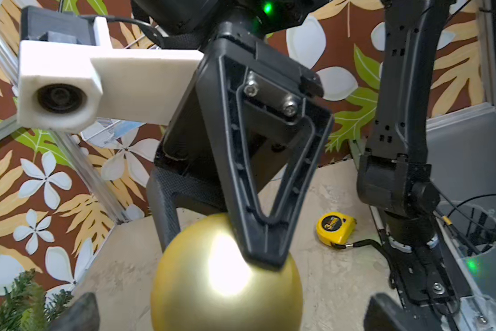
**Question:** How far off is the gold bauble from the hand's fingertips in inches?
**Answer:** 0.2

